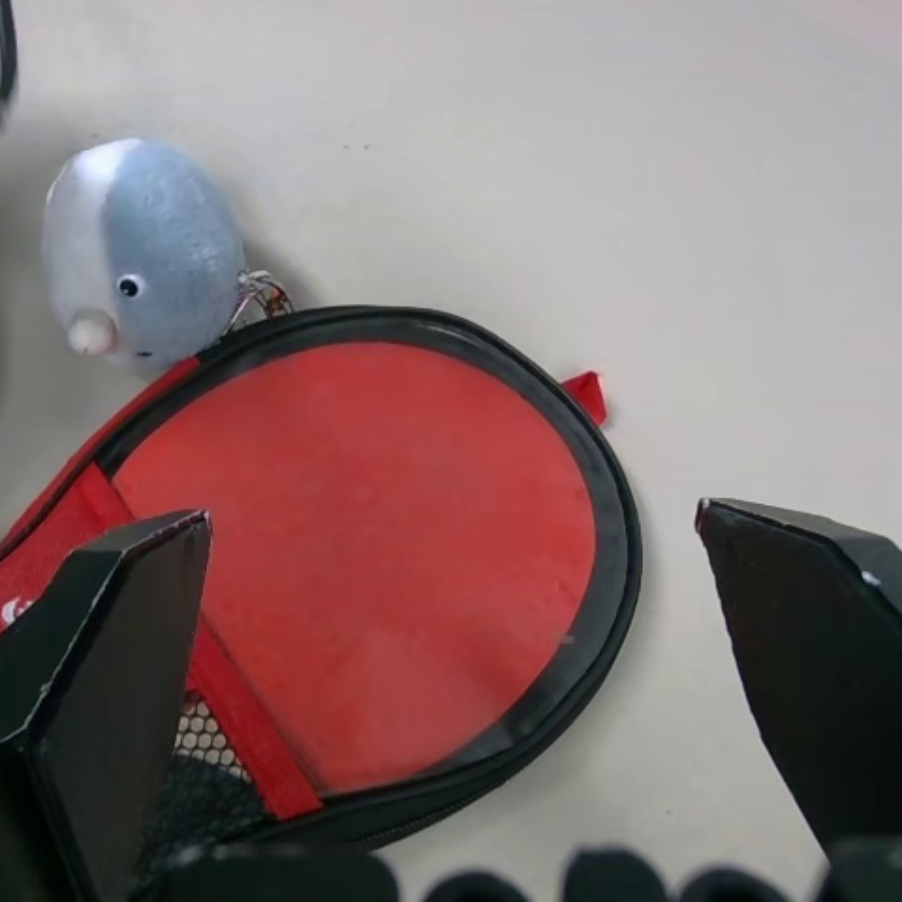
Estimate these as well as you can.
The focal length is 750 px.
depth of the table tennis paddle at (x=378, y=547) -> ~0.235 meters
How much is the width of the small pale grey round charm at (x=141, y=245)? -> ~0.069 meters
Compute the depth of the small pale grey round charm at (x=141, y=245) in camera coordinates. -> ~0.235 meters
